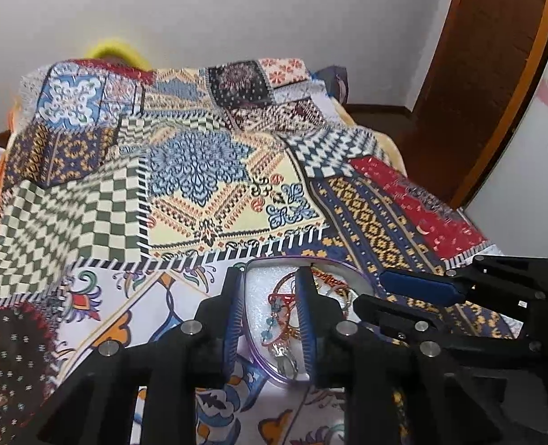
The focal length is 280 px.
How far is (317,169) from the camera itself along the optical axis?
32.8 centimetres

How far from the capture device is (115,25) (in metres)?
0.840

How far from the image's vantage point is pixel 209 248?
23.7cm

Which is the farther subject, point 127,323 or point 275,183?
point 275,183

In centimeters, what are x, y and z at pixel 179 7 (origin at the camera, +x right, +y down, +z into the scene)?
(-42.8, -95.8, 90.6)

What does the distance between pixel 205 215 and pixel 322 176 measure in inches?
5.88

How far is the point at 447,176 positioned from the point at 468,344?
6.058ft

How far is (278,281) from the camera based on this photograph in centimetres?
20.9

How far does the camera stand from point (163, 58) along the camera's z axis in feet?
3.514

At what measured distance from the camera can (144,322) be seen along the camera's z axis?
177mm

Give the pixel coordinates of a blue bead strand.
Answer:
[272,323]

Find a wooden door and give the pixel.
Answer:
(494, 52)

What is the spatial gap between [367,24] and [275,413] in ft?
5.977

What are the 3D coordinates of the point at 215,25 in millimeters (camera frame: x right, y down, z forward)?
(-277, -927, 1039)

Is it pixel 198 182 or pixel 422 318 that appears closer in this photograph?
pixel 422 318

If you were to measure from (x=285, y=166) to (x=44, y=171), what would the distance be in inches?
14.33

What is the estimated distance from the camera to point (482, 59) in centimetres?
114.4

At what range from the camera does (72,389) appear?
0.049 m

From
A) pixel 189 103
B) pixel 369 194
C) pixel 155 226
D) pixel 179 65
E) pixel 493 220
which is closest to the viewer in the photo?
pixel 155 226
